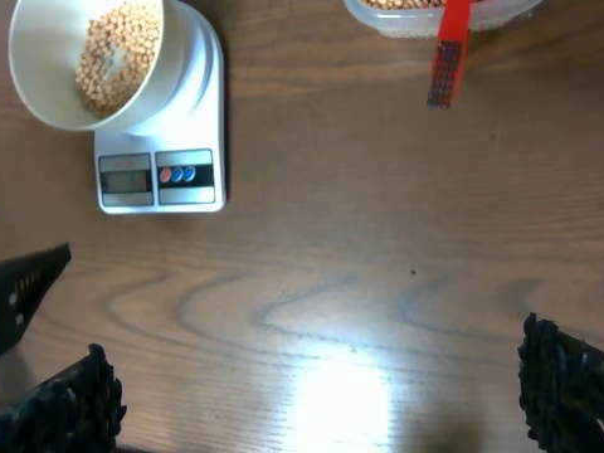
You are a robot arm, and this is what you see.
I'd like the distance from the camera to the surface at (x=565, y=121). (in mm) 332 millimeters
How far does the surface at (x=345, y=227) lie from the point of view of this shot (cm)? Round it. 39 centimeters
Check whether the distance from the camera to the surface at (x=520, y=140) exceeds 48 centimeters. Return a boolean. false
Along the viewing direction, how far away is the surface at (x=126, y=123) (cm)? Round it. 37 centimeters
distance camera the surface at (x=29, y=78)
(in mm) 379 millimeters
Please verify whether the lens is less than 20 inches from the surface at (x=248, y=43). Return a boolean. true
